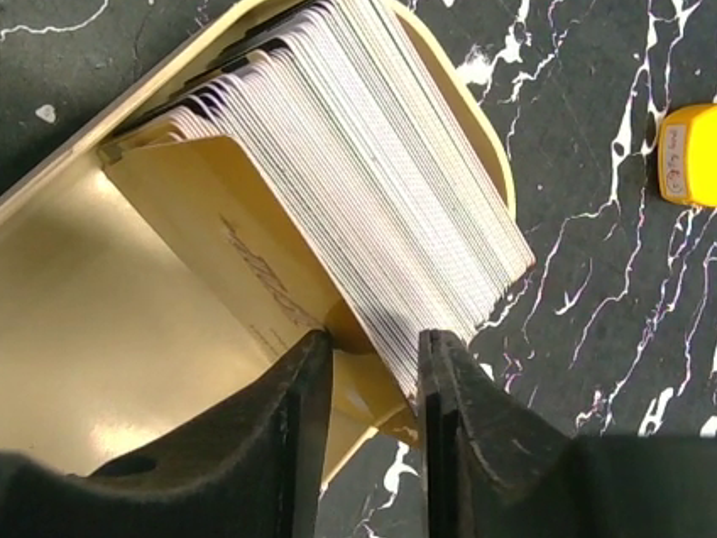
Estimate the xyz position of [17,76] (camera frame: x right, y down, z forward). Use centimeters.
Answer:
(-8.3, -4.7, 16.7)

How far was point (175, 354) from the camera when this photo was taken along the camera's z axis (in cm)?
19.0

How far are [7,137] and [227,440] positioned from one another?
0.121 m

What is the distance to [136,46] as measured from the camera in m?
0.177

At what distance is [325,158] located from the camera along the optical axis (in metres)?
0.128

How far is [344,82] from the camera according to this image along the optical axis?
12.9 centimetres

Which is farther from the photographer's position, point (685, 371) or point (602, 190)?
point (685, 371)

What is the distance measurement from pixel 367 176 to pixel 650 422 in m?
0.228

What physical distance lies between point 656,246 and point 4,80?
24.7 centimetres

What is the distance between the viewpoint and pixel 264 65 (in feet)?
0.392

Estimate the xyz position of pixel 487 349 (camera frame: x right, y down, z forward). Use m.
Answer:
(0.049, 0.030, 0.247)

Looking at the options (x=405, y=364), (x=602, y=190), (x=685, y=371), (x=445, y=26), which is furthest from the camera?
(x=685, y=371)

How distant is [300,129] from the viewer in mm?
124

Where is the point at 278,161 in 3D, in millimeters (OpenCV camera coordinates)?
(-14, -19, 121)

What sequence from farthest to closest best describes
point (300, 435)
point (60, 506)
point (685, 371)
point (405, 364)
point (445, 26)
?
point (685, 371) → point (445, 26) → point (405, 364) → point (300, 435) → point (60, 506)

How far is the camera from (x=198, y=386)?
7.69 inches

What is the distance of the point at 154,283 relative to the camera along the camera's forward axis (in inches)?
7.30

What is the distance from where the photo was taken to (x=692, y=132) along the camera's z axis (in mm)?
254

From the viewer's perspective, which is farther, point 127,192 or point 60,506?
point 127,192

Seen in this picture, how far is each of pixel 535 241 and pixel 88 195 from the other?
155mm

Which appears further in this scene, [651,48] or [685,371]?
[685,371]

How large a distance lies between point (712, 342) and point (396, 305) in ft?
0.772

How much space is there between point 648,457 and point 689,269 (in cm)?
29.3
